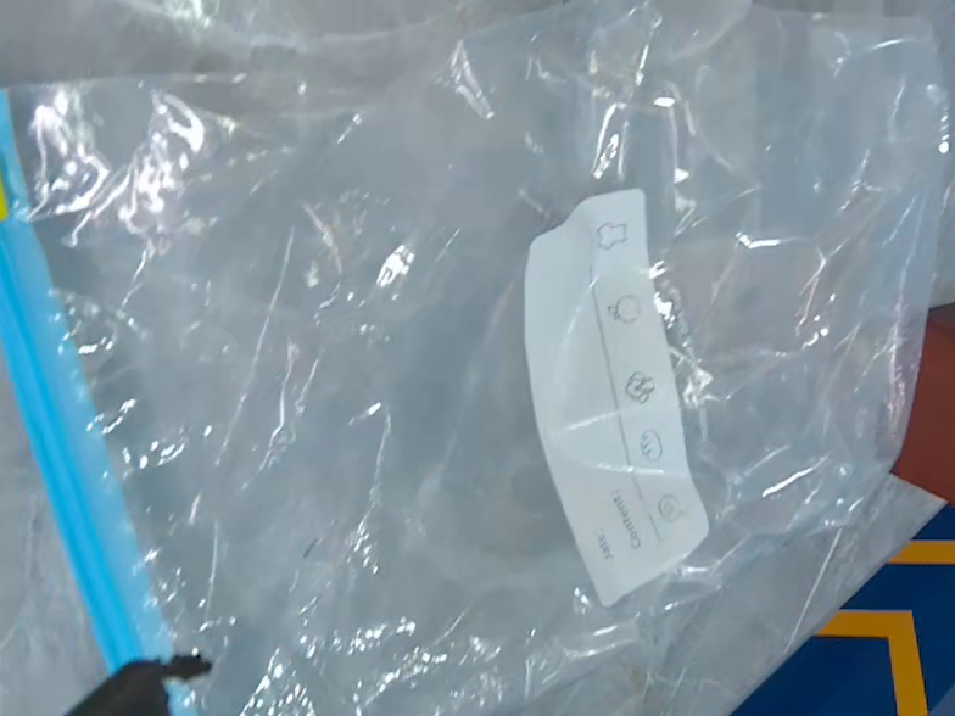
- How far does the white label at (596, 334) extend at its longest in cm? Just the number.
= 13.4
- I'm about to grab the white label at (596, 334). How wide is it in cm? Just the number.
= 5.3
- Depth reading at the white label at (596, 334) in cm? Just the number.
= 29.9
